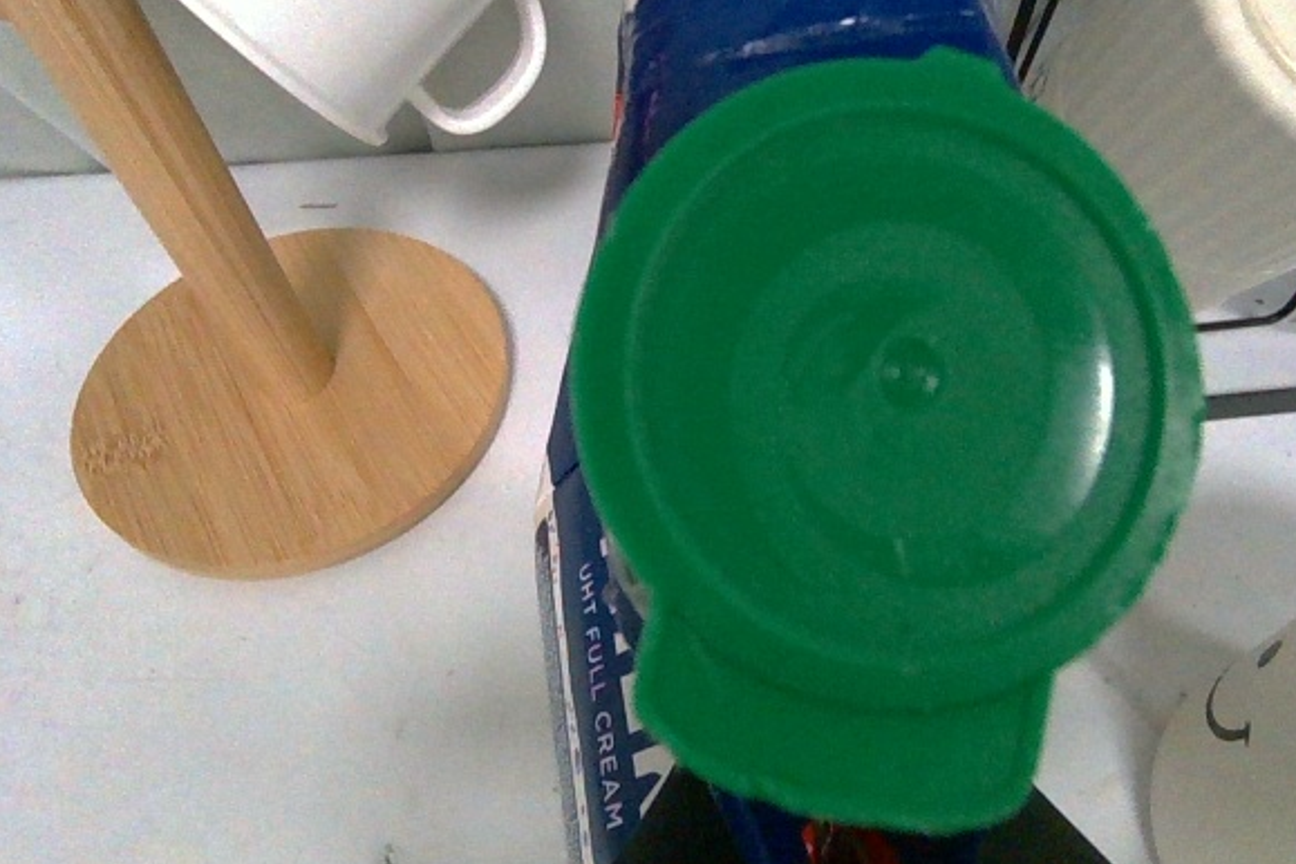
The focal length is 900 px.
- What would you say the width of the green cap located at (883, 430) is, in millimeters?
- Roughly 38 millimeters
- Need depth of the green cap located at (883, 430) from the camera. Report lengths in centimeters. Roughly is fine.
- Roughly 6 centimeters
